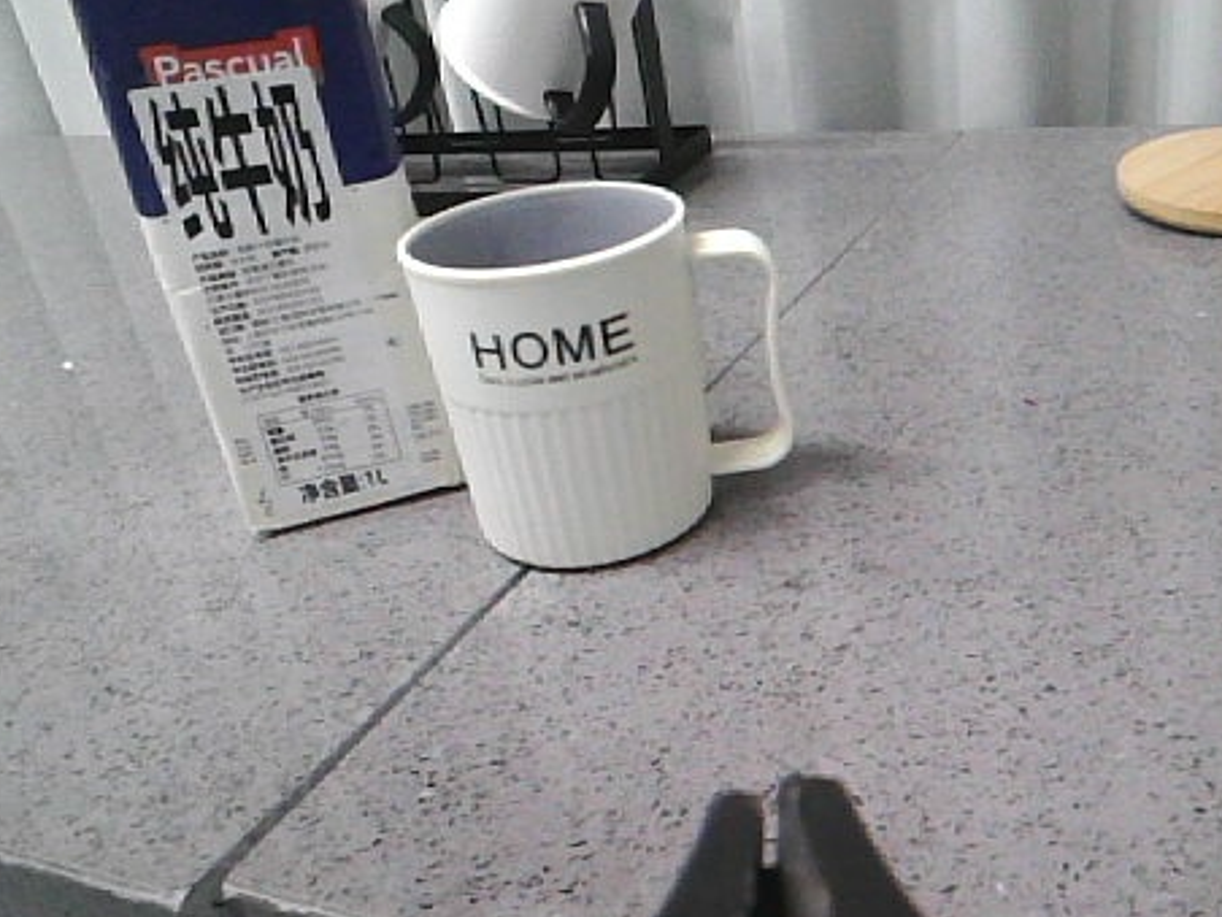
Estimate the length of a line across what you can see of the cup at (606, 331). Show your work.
Physical size ≈ 11.6 cm
Edge pixels: (562, 182), (670, 543)
Size in the image = √((670 - 562)² + (543 - 182)²) = 377 px
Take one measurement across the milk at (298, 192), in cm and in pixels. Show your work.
Physical size ≈ 7.6 cm
Edge pixels: (144, 230), (404, 167)
Size in the image = √((404 - 144)² + (230 - 167)²) = 268 px
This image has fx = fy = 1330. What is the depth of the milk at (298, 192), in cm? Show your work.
Depth = focal length · physical size / size in the image = 1330 · 7.6 / 268 = 37.7 cm
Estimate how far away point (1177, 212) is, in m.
0.591
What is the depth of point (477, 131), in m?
0.843
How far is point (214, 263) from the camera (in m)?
0.395
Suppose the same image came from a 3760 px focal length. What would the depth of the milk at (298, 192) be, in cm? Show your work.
Depth = focal length · physical size / size in the image = 3760 · 7.6 / 268 = 106.6 cm
